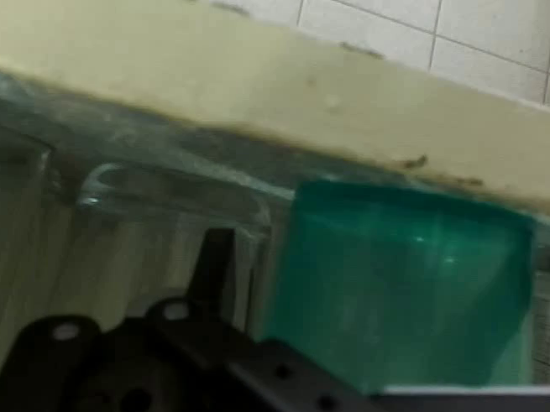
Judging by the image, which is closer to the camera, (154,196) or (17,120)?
(17,120)

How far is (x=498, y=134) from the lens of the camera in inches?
4.91

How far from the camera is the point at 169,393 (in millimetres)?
117

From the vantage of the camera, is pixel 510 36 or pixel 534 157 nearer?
pixel 534 157

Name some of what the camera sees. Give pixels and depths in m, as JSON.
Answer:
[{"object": "lowest shelf", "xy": [210, 68], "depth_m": 0.106}, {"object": "cup", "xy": [407, 298], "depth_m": 0.136}]

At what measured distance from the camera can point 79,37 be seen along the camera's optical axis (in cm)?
9.9

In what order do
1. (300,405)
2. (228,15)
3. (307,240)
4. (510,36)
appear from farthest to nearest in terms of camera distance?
(510,36), (307,240), (228,15), (300,405)

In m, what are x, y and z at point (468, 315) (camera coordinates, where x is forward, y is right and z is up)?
(0.137, 0.043, -0.024)

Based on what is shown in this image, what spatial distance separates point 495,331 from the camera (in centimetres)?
14.0

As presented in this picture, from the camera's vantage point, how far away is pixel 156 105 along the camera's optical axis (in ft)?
0.339

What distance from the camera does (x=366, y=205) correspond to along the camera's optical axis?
140mm

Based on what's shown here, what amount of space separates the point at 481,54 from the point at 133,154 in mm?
389

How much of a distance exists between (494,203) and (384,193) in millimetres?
24

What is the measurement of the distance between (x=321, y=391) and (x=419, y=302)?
0.179 ft

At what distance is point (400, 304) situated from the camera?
0.448 ft

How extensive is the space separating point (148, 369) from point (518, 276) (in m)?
0.086

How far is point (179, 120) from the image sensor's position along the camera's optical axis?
107mm

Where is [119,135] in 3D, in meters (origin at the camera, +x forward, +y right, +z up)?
(0.138, -0.035, 0.016)
